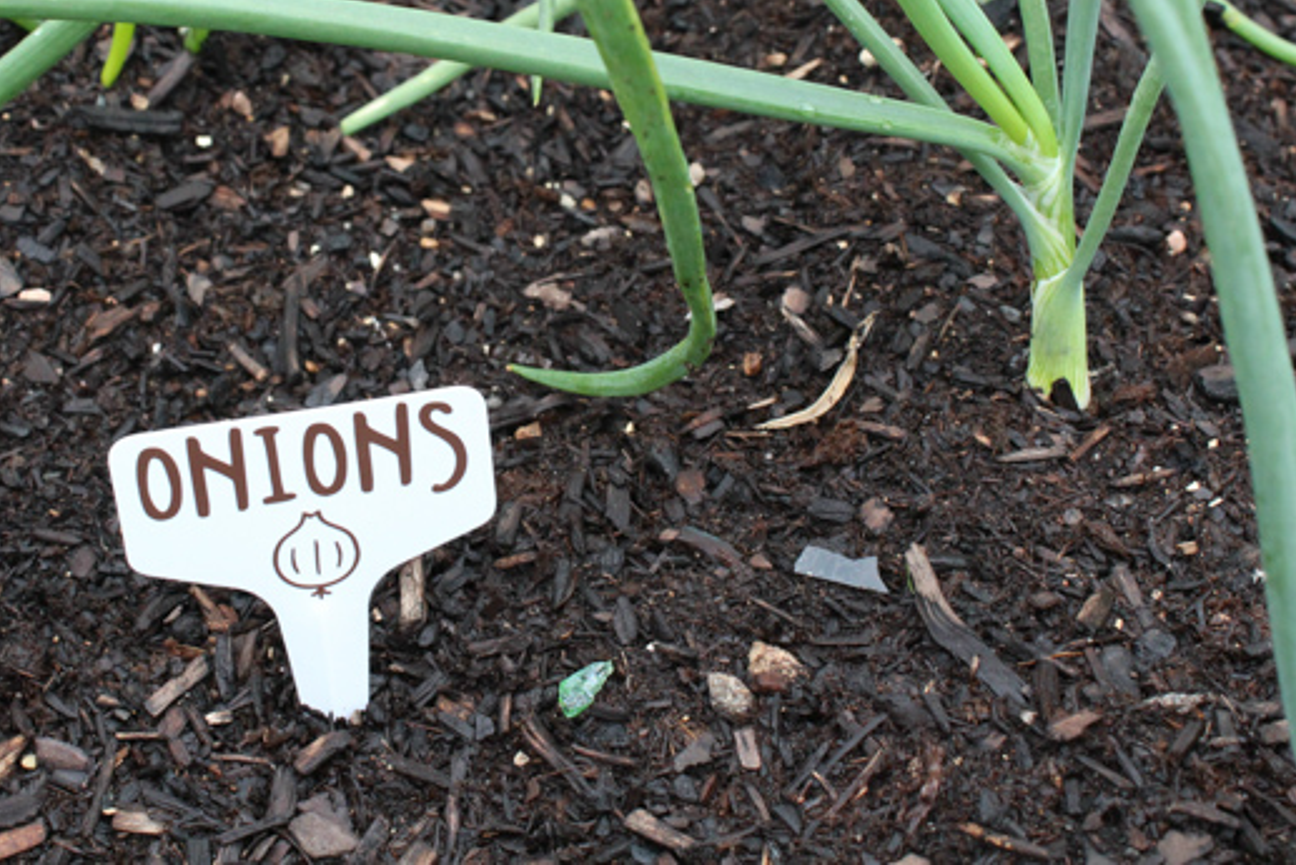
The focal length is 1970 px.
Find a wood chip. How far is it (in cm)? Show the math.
Location: (958, 630)
Edge pixels: (906, 552), (1016, 703)
Apparent span = sqrt((1016 - 906)^2 + (703 - 552)^2) = 187 px
Physical span ≈ 3.1 cm
Depth = focal length * physical span / apparent span = 1970 * 3.1 / 187 = 32.7 cm
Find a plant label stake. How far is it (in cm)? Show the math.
Location: (309, 515)
Edge pixels: (129, 540), (495, 485)
Apparent span = sqrt((495 - 129)^2 + (540 - 485)^2) = 370 px
Physical span ≈ 6.1 cm
Depth = focal length * physical span / apparent span = 1970 * 6.1 / 370 = 32.5 cm
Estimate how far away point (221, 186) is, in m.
0.410
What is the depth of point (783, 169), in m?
0.408
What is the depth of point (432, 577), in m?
0.349
